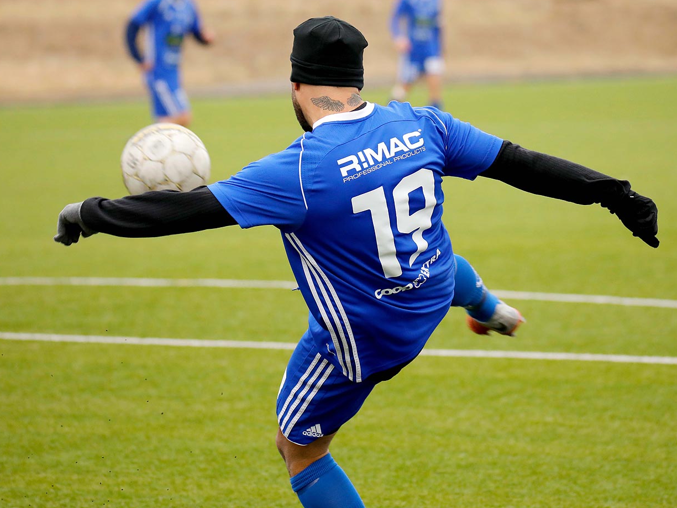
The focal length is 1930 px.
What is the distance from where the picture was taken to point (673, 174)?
2560 cm

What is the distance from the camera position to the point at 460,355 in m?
12.4

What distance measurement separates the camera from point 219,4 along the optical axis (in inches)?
3080

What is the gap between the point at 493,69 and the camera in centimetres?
7250

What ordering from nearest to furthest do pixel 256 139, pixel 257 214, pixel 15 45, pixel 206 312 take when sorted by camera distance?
pixel 257 214 < pixel 206 312 < pixel 256 139 < pixel 15 45

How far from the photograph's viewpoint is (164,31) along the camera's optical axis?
89.1 feet

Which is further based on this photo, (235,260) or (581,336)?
(235,260)

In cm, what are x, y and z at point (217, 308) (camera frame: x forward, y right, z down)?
(1451, -91, 41)

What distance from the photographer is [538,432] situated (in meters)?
9.77

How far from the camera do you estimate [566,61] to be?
74.6 m

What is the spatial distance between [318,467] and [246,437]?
329cm

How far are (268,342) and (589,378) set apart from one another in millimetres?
2462

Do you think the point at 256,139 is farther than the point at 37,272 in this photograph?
Yes

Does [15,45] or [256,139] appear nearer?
[256,139]

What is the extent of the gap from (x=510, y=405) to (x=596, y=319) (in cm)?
319

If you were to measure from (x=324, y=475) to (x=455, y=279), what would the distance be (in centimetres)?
139

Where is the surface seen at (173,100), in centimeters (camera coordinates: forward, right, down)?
(2798, -239, -223)

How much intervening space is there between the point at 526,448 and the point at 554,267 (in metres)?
7.26

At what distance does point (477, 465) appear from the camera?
9.09m

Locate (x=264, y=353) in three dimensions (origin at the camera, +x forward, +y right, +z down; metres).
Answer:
(12.37, -0.47, 0.64)

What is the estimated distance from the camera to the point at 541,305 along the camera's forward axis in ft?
46.7

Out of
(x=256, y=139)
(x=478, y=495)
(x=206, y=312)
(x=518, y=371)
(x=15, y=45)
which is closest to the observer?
(x=478, y=495)

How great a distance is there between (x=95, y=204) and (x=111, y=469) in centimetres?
347
